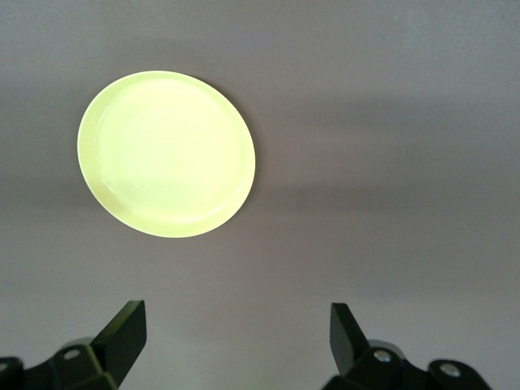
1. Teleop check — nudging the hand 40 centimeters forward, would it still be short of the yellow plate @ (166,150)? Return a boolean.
false
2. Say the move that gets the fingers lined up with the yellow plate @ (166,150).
left by 9.1 centimeters, up by 8.8 centimeters
